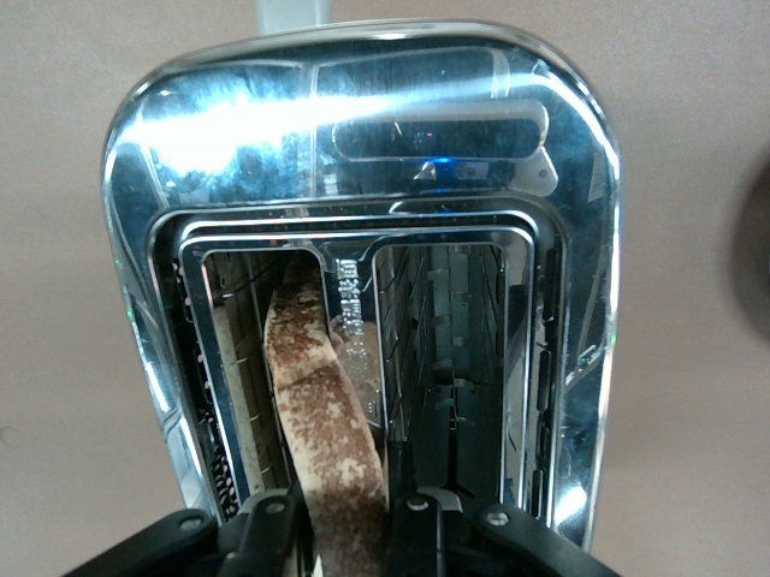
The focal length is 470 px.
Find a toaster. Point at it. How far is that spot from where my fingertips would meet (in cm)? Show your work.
Where the fingertips would meet: at (359, 469), depth: about 16.4 cm
Toaster: at (434, 159), depth: about 12.3 cm
Forward = object depth - fingertip depth = 12.3 - 16.4 = -4.1 cm
Right of the fingertips: about 2.2 cm
Down from the fingertips: about -9.8 cm
Straight-line distance = sqrt(forward^2 + right^2 + down^2) = sqrt((-4.1)^2 + 2.2^2 + (-9.8)^2) = 10.8 cm
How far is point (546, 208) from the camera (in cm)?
12.7
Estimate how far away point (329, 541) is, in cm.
11.2
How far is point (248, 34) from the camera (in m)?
0.279
